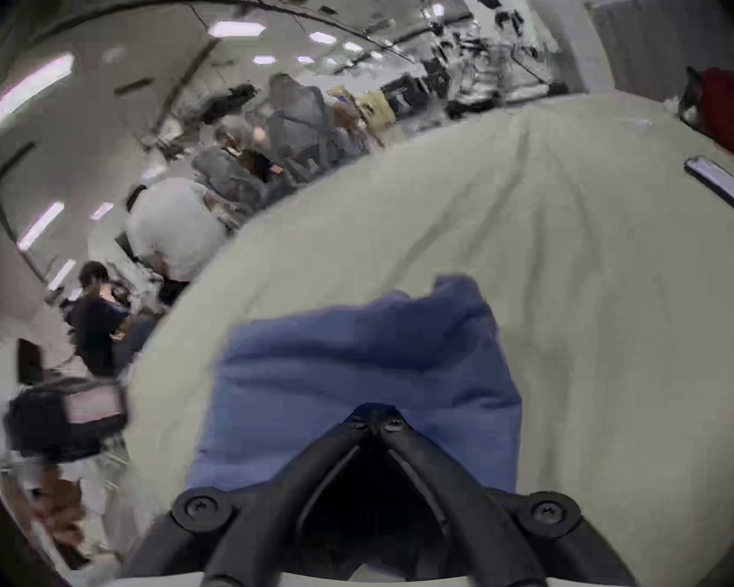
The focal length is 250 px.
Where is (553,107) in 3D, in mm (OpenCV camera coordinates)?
(495, -512, 425)

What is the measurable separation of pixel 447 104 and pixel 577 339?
3769 millimetres

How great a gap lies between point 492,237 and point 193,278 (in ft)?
4.955

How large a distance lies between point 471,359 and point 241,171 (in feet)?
6.243

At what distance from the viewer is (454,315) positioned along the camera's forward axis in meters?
0.135

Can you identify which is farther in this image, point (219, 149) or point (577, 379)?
point (219, 149)

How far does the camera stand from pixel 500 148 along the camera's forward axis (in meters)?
0.357

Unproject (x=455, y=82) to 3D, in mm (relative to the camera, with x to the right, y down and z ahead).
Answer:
(1141, -2877, 2463)

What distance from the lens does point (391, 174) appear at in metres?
0.525

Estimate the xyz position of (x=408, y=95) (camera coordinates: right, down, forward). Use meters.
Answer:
(0.965, -4.964, 4.935)

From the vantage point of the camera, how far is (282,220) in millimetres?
773

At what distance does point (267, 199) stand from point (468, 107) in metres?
2.806

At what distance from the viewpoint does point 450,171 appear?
0.376 meters

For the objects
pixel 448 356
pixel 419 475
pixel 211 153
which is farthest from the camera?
pixel 211 153

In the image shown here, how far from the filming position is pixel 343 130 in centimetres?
124.6

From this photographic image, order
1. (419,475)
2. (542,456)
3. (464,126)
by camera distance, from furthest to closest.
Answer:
(464,126)
(542,456)
(419,475)

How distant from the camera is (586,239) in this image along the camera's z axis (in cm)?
15.0

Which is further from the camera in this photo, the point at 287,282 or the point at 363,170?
the point at 363,170

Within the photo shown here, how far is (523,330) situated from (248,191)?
1953mm

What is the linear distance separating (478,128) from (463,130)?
0.219ft

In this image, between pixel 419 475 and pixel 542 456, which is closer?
pixel 419 475

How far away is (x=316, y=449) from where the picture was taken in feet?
0.237

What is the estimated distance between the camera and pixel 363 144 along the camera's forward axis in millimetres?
1452
